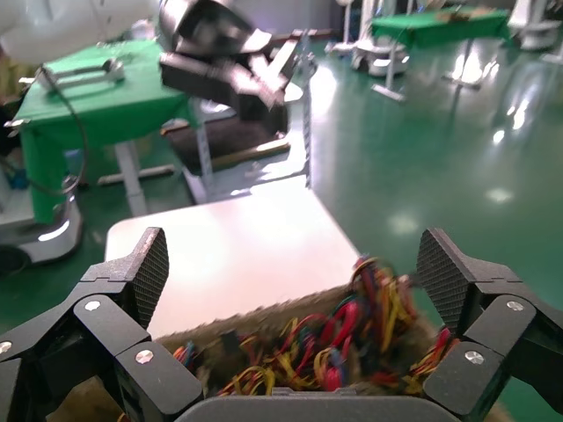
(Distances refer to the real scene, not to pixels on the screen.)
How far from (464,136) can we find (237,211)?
2.40 meters

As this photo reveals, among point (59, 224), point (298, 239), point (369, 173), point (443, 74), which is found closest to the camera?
point (298, 239)

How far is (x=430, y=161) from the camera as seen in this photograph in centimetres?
262.1

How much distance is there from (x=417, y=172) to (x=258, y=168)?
3.900 ft

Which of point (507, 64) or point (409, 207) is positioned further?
point (507, 64)

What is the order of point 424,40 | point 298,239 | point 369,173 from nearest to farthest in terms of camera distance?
point 298,239 → point 369,173 → point 424,40

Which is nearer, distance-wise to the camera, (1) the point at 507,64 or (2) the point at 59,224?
(2) the point at 59,224

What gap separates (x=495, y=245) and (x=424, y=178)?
0.68 m

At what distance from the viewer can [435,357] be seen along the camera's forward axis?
1.132 ft

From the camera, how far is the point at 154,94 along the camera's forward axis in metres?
1.41

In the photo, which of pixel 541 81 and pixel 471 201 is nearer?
pixel 471 201

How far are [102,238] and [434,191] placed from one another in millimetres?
1950

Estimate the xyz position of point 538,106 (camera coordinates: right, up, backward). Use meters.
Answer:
(2.190, 0.888, -3.336)

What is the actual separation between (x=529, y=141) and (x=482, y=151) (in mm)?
408

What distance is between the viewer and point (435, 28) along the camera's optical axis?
10.621ft

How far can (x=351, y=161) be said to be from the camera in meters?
2.67

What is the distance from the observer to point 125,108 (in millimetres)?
1357

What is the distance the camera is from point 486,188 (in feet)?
7.60

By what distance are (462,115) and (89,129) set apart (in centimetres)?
293.7

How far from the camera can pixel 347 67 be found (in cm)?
471.2

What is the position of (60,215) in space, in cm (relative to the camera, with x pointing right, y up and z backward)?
(-112.8, -2.5, -190.5)

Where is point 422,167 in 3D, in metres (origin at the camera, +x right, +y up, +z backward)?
(0.923, 0.285, -2.550)

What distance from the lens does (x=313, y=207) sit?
111.5 cm
